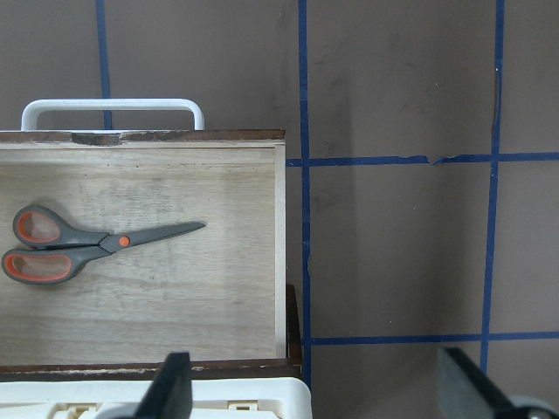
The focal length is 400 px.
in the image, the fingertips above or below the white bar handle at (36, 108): below
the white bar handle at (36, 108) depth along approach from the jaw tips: 22 centimeters
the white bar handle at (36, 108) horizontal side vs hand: left
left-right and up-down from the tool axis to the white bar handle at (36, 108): 24 centimeters to the left / 13 centimeters up
